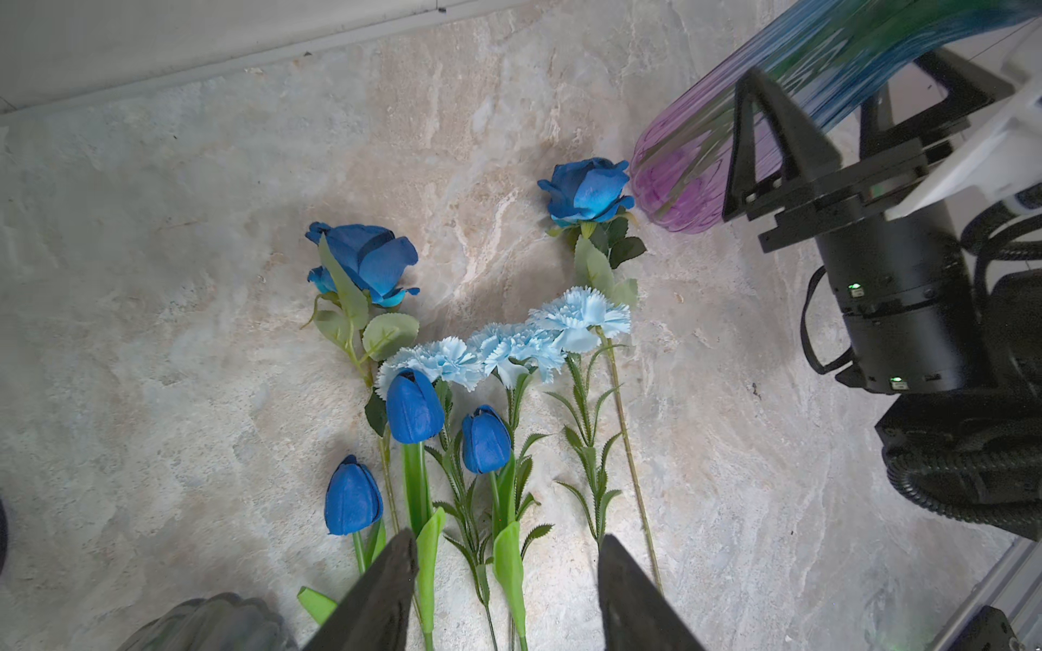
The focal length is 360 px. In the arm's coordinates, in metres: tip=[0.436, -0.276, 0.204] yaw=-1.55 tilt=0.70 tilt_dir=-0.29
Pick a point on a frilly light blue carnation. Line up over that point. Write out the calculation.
Frilly light blue carnation: at (580, 310)
Spot straight below the gripper: (451, 459)
Error right in the image ≈ 0.084 m
Error up in the image ≈ 0.094 m
Image right, in the arm's axes = (cos(yaw), sin(yaw)) = (cos(-1.55), sin(-1.55)) = (0.021, -1.000)
Image up, in the arm's axes = (-sin(yaw), cos(yaw)) = (1.000, 0.021)
Move = error right × image right + error up × image up = 0.084 × (0.021, -1.000) + 0.094 × (1.000, 0.021) = (0.096, -0.082) m
New position = tip + move = (0.436, -0.276) + (0.096, -0.082) = (0.532, -0.358) m
Length of the move = √(0.096² + (-0.082)²) = 0.126 m
Lined up already (within 0.02 m)? 0.126 ≥ 0.02, so no
